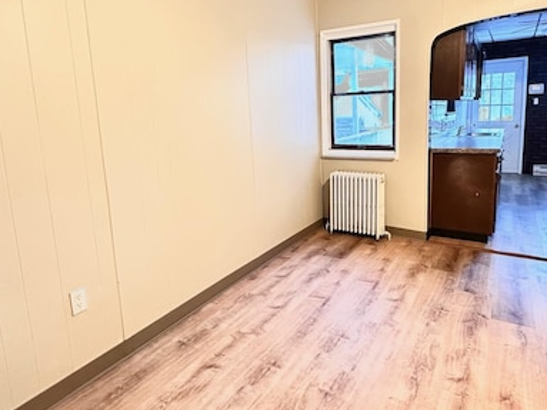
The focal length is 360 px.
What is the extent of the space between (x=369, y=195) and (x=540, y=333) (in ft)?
6.06

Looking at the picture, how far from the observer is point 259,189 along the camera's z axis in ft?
10.3

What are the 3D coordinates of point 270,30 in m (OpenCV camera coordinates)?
(-0.02, -1.53, 3.01)

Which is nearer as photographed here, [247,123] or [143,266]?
[143,266]

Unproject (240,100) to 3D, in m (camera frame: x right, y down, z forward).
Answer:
(-0.25, -0.83, 2.79)

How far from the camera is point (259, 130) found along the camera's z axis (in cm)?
304

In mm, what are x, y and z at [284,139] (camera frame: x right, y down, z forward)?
(119, -641, 3381)

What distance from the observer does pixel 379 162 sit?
12.3ft

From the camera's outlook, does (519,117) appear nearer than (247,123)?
No

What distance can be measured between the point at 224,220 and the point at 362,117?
6.69ft

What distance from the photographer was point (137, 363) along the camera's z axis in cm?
219

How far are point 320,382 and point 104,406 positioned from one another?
1.04m

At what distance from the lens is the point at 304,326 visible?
95.0 inches

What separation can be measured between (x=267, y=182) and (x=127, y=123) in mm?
1443

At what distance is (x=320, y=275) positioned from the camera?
309 cm

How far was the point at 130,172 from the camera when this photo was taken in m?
2.09

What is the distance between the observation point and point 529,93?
6.30 metres

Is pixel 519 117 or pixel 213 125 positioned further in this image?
pixel 519 117

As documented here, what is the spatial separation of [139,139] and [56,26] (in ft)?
2.20

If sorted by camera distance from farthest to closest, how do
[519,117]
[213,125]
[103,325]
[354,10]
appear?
[519,117] > [354,10] > [213,125] > [103,325]

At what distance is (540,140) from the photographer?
21.1 ft

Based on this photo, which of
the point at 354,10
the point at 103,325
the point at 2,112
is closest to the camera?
the point at 2,112

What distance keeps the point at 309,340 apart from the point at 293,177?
1.72 m
